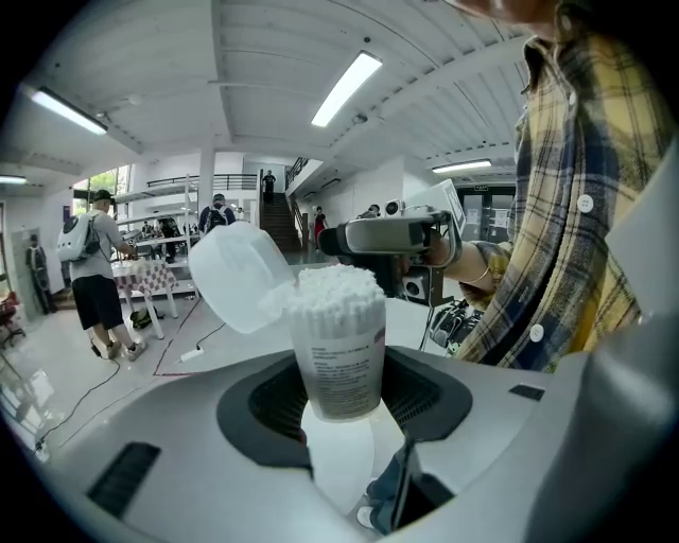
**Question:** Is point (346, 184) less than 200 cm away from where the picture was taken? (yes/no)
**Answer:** no

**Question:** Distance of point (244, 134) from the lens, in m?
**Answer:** ~2.097 m

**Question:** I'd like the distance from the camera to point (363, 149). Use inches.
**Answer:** ~112.5 in

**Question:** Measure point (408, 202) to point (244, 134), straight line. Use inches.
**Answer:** ~139.2 in

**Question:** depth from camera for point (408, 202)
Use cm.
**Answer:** ~19.3 cm

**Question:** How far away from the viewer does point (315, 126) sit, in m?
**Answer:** ~2.133 m

